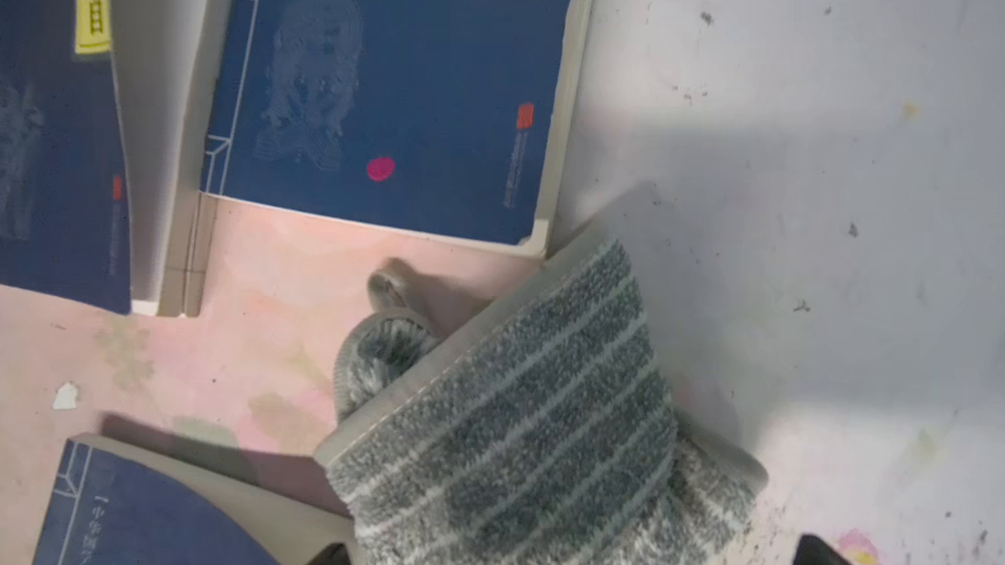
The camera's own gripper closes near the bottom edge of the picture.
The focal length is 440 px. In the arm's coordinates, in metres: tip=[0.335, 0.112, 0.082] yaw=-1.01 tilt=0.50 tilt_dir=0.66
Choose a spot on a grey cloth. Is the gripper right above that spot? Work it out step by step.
Grey cloth: at (511, 442)
Going straight down, the gripper lands at: (561, 501)
Gap right in the image ≈ -0.013 m
Gap up in the image ≈ 0.015 m
Image right, in the arm's axes = (cos(yaw), sin(yaw)) = (cos(-1.01), sin(-1.01)) = (0.532, -0.847)
Image up, in the arm's axes = (-sin(yaw), cos(yaw)) = (0.847, 0.532)
Move = gap right × image right + gap up × image up = -0.013 × (0.532, -0.847) + 0.015 × (0.847, 0.532) = (0.006, 0.019) m
Target = tip + move = (0.335, 0.112) + (0.006, 0.019) = (0.341, 0.131) m
Length of the move = √(0.006² + 0.019²) = 0.01992 m
Lined up (within 0.02 m)? 0.01992 < 0.02, so yes
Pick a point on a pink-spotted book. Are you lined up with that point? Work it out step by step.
Pink-spotted book: at (402, 68)
Going straight down, the gripper lands at: (561, 501)
Gap right in the image ≈ -0.058 m
Gap up in the image ≈ 0.128 m
Image right, in the arm's axes = (cos(yaw), sin(yaw)) = (cos(-1.01), sin(-1.01)) = (0.532, -0.847)
Image up, in the arm's axes = (-sin(yaw), cos(yaw)) = (0.847, 0.532)
Move = gap right × image right + gap up × image up = -0.058 × (0.532, -0.847) + 0.128 × (0.847, 0.532) = (0.078, 0.117) m
Target = tip + move = (0.335, 0.112) + (0.078, 0.117) = (0.413, 0.229) m
Length of the move = √(0.078² + 0.117²) = 0.141 m
Lined up (within 0.02 m)? 0.141 ≥ 0.02, so no
